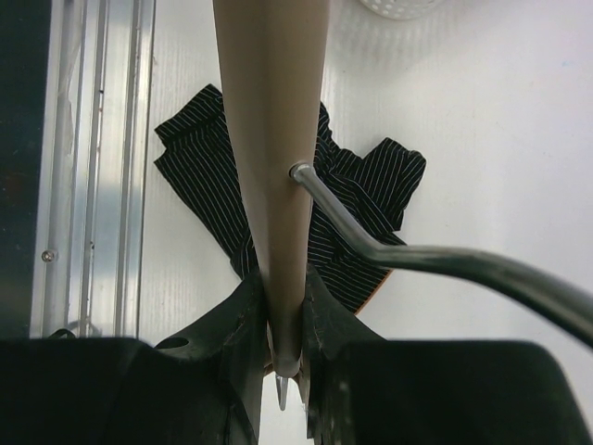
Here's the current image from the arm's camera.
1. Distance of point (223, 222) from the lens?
32.2 cm
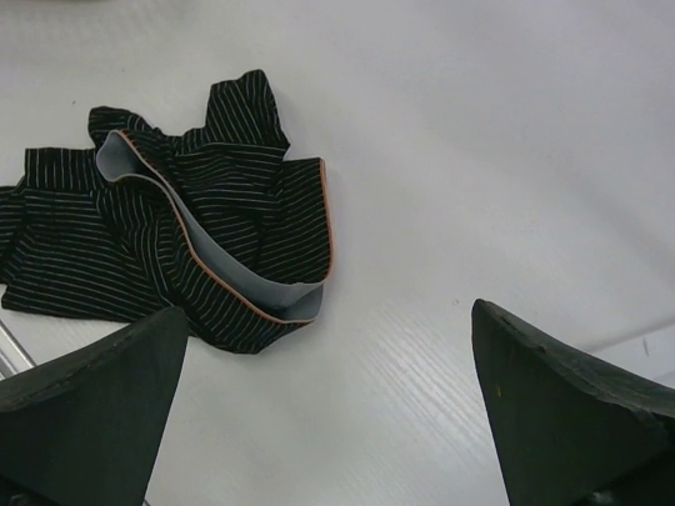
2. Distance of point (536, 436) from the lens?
9.9 cm
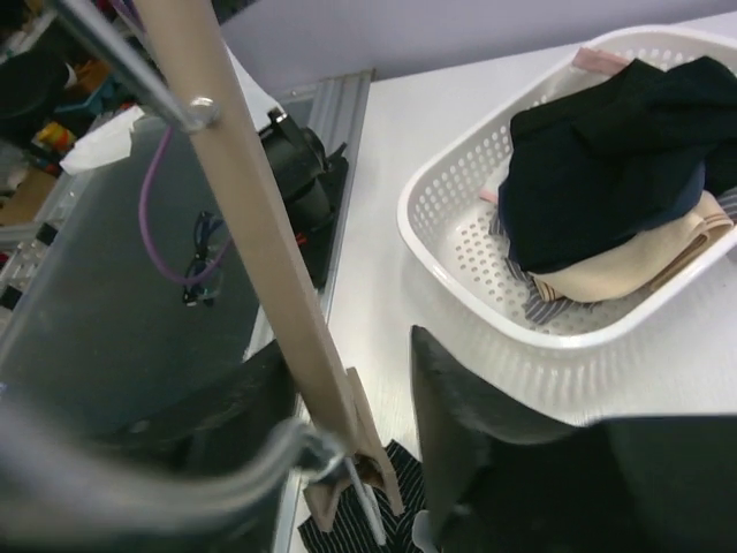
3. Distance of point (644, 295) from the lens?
39.6 cm
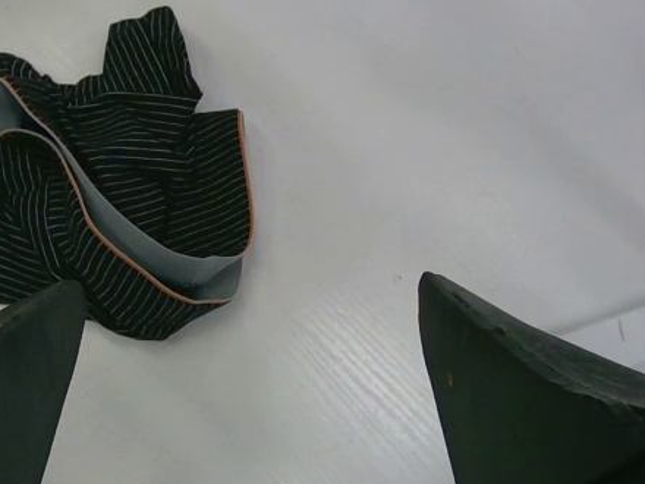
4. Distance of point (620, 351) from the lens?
34.9 cm
